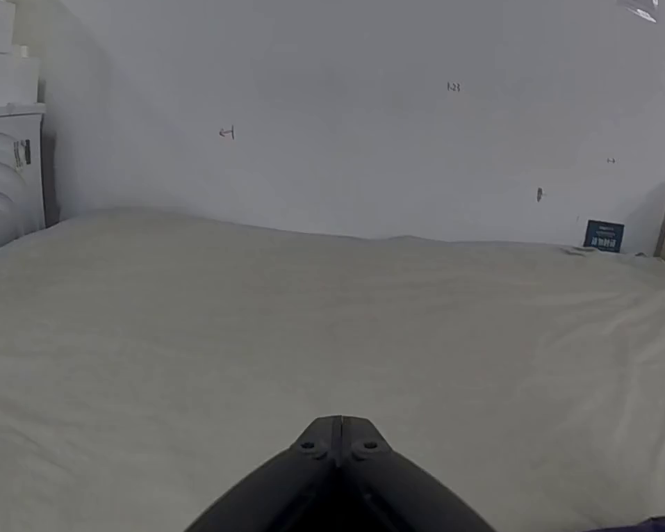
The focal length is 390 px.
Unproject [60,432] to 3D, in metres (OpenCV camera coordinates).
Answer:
(-0.275, 0.172, 0.317)

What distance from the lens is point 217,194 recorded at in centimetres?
114.3

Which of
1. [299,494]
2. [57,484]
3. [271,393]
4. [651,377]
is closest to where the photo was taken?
[299,494]

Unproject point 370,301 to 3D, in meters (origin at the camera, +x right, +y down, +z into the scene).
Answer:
(0.066, 0.063, 0.689)

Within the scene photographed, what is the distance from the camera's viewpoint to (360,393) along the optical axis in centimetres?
44.8

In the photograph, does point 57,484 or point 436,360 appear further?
point 436,360

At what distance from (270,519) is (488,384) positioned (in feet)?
1.55

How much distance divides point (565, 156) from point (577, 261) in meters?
0.36

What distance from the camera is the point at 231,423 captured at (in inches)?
14.96

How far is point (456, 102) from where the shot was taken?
1047 millimetres

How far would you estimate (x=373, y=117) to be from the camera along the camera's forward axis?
41.91 inches

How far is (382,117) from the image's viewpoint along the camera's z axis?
1064 millimetres

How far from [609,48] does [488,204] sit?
2.337ft

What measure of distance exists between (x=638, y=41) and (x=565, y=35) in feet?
1.08

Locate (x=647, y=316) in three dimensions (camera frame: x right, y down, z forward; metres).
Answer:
(0.681, 0.117, 0.674)

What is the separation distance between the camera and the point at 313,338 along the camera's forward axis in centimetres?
55.5

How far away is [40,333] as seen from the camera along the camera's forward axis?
0.46 m

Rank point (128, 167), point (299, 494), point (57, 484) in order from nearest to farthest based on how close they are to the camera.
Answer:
point (299, 494), point (57, 484), point (128, 167)

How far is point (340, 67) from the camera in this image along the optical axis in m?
1.01

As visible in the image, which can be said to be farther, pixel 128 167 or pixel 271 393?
pixel 128 167

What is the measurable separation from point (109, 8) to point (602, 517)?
5.127 ft

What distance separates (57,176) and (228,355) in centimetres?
110.2
